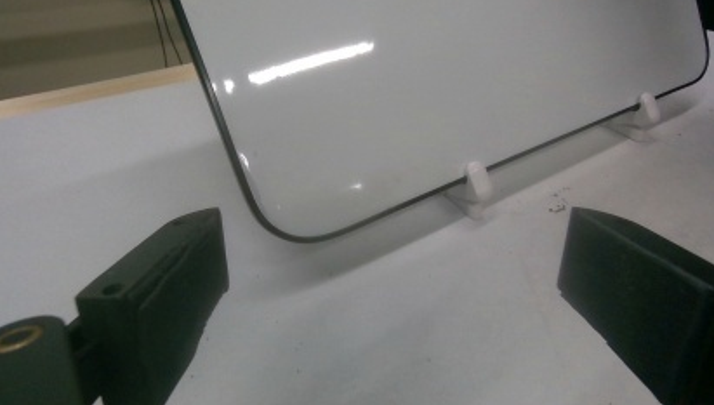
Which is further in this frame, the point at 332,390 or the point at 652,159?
the point at 652,159

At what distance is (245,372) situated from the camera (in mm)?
165

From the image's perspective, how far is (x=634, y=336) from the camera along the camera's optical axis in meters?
0.074

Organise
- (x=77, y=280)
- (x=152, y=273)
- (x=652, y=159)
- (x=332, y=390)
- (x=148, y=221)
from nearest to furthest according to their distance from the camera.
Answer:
(x=152, y=273), (x=332, y=390), (x=77, y=280), (x=148, y=221), (x=652, y=159)

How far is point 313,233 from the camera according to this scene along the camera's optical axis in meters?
0.184

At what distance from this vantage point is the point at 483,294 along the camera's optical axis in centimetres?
19.3

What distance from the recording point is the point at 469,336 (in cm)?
17.7

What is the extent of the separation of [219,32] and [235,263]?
4.61 inches

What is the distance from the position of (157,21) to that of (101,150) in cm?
103.1

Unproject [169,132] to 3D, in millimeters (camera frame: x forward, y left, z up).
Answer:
(298, 149, 55)

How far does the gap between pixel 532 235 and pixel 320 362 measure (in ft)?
0.461

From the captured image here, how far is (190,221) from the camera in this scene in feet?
0.273

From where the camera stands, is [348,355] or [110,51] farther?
[110,51]

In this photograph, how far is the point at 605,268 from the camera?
8.0 cm

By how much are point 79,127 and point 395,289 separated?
28.8cm

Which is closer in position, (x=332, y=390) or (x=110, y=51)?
(x=332, y=390)

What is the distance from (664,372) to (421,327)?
0.391 feet

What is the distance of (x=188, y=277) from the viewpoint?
0.239 feet

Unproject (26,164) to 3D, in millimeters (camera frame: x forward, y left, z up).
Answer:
(268, 238, 28)

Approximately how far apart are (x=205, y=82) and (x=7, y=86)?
1.330m

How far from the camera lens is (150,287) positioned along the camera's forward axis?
0.063 meters

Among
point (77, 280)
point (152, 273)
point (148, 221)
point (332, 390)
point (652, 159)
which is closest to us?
point (152, 273)

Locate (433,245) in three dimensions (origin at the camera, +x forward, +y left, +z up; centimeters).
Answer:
(21.6, -4.4, -2.5)
